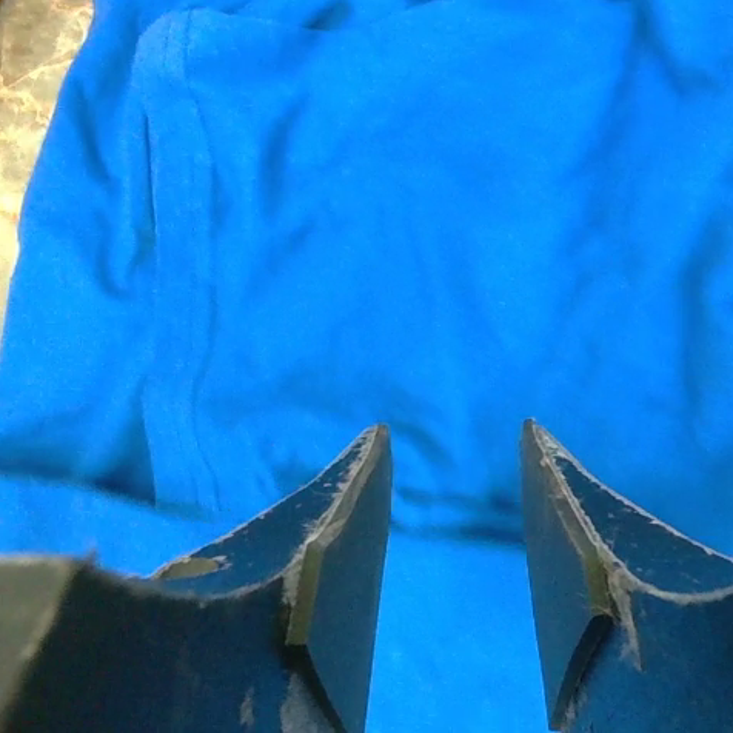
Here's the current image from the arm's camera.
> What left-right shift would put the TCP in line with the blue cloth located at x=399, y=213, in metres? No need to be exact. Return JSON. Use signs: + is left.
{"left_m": 0.02}
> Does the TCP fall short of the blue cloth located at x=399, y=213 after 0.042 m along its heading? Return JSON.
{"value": true}
